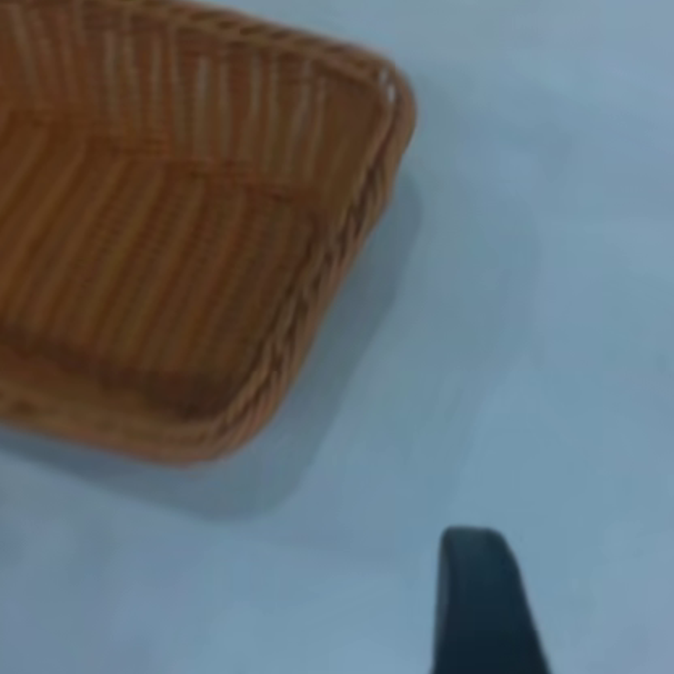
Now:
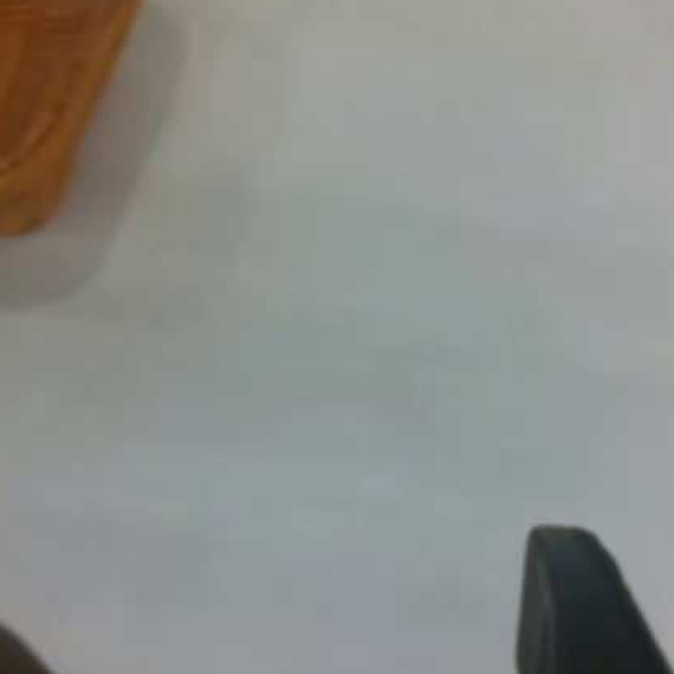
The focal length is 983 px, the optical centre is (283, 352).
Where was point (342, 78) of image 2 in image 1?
[603, 280]
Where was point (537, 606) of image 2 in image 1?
on the gripper
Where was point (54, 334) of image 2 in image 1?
[244, 559]
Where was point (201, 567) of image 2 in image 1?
out of view
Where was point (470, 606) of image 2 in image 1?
out of view
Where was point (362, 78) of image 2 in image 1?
[627, 283]
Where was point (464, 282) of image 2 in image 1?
out of view
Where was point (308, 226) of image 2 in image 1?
[542, 466]
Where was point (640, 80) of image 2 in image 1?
out of view
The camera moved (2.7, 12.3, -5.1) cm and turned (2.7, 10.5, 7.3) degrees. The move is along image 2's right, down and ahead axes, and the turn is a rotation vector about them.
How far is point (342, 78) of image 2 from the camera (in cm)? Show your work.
Match in image 1: (603, 280)
Lens distortion: small
Corrected for the turn = (603, 280) rotated by (-2.7, -10.5, -7.3) degrees = (405, 301)
Disparity in y = 301 - 78 = 223 px
Pixels from centre = 301 - 352 = -51 px
Depth = (focal length * move down - pixels from centre * move ahead) / disparity = (983 * 12.3 - (-51) * (-5.1)) / 223 = (12090.9 - 260.1) / 223 = 11830.8 / 223 = 53.1 cm
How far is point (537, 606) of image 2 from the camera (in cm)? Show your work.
Match in image 1: it moves with the camera, so can't triangulate
Depth ≈ 11.7 cm
